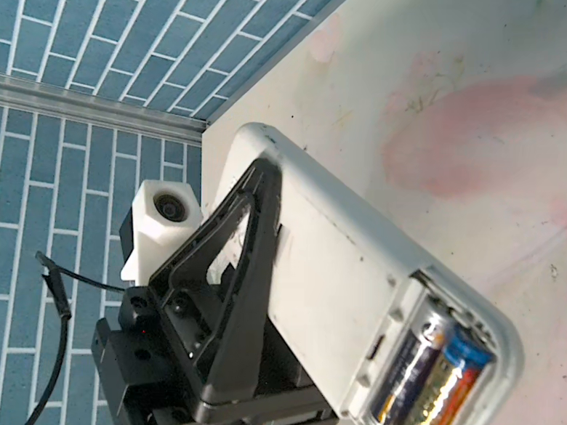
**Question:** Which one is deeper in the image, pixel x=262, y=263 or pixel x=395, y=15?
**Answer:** pixel x=395, y=15

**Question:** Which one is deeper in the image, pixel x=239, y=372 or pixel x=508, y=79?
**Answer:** pixel x=508, y=79

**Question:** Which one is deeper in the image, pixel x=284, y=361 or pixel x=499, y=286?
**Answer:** pixel x=499, y=286

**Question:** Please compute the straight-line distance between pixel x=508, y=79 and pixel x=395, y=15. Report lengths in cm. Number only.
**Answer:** 13.5

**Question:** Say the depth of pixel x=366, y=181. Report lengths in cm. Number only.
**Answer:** 45.5

